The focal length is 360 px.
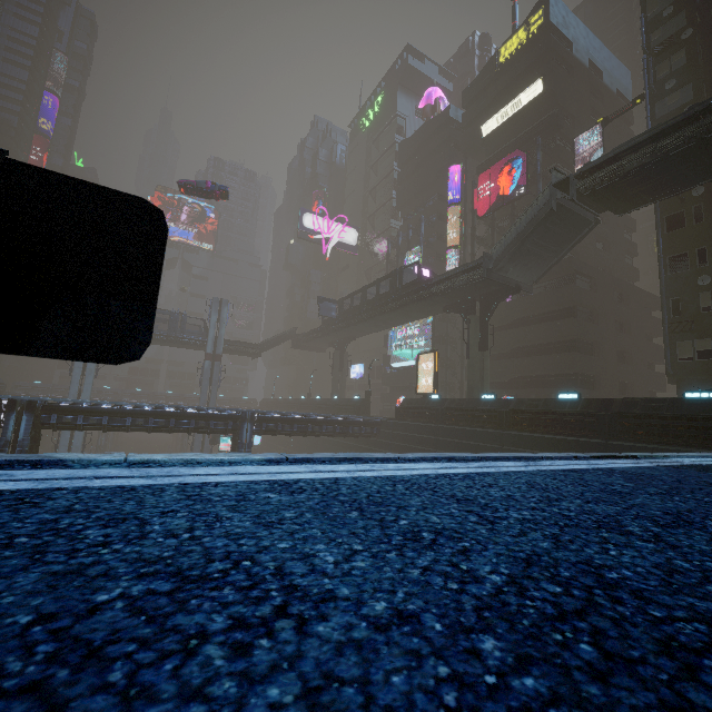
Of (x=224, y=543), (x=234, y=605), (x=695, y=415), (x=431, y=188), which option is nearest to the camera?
(x=234, y=605)

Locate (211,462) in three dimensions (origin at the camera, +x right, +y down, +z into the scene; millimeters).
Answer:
(-1178, 868, 2910)

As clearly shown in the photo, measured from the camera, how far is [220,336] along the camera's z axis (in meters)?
50.2

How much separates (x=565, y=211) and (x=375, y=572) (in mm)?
27972

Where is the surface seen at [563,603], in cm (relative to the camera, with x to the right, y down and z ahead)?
(56, 66, 95)

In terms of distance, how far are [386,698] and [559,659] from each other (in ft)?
1.27

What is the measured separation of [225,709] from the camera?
557 mm

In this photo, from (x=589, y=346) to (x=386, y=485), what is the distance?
119 ft

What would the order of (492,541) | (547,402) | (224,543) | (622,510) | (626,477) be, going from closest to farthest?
(224,543) → (492,541) → (622,510) → (626,477) → (547,402)

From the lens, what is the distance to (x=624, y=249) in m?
39.3

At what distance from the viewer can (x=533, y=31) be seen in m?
38.0

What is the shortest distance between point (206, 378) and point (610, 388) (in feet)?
152

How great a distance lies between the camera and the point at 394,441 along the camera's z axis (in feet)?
107

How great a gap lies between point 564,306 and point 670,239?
9.03 m

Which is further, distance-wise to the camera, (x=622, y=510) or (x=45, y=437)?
(x=45, y=437)

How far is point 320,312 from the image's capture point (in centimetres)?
4603

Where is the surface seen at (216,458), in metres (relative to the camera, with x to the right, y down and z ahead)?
(-1.15, 0.85, 2.93)

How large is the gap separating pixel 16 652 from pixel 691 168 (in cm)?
2750

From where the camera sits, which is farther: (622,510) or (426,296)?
(426,296)

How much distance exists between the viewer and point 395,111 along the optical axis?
71.2 m

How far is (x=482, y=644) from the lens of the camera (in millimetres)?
757

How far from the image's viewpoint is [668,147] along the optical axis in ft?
57.7
